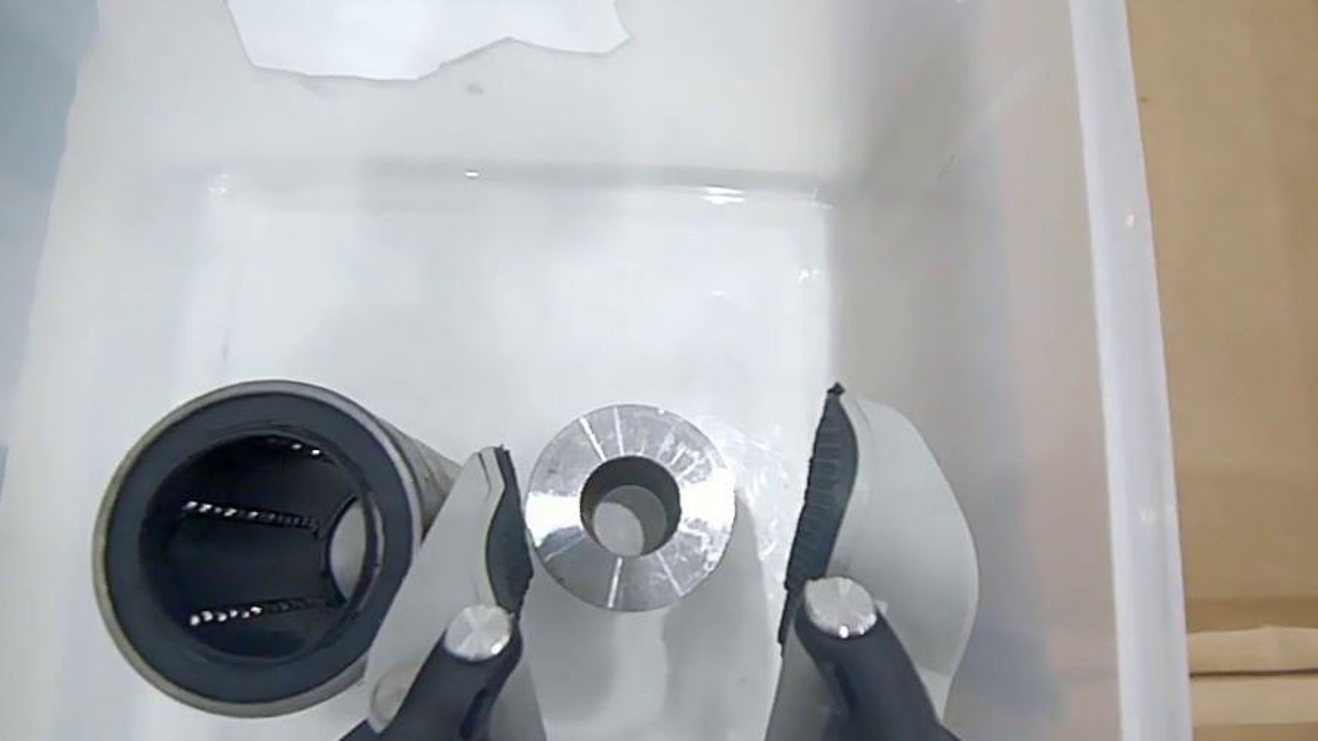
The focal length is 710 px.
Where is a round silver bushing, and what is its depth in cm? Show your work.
Position in the image: (629, 511)
Opposite edges: (557, 580), (703, 434)
Size in the image = sqrt((703 - 557)**2 + (580 - 434)**2) = 206 px
Physical size ~ 3.8 cm
Distance from the camera = focal length * physical size / size in the image = 710 * 3.8 / 206 = 13.1 cm
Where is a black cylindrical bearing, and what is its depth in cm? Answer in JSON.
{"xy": [261, 527], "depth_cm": 13.6}
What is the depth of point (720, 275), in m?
0.191
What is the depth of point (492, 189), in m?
0.190
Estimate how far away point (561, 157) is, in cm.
18.5
